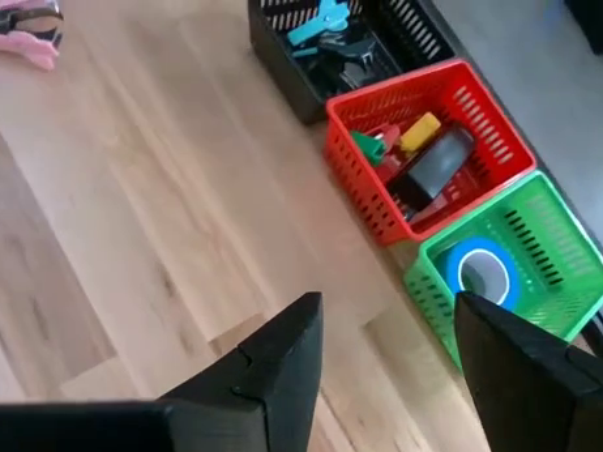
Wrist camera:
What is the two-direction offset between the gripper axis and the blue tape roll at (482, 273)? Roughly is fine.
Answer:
8 cm right, 7 cm down
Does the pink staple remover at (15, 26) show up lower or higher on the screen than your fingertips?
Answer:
higher
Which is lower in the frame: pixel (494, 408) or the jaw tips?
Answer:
pixel (494, 408)
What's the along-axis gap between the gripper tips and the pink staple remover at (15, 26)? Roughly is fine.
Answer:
~20 cm
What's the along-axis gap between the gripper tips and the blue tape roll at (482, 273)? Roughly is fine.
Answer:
~17 cm
